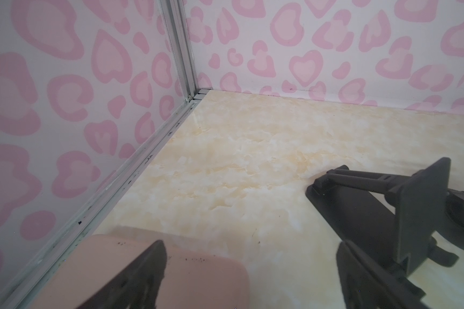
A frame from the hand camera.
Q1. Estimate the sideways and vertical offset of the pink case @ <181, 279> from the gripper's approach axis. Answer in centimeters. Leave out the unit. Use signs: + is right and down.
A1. (-5.5, 6.9)

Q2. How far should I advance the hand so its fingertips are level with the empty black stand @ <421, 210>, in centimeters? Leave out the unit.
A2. 4.3

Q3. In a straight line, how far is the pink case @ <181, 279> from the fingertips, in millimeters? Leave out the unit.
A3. 92

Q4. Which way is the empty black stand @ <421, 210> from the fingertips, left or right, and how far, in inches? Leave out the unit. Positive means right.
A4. 5.3

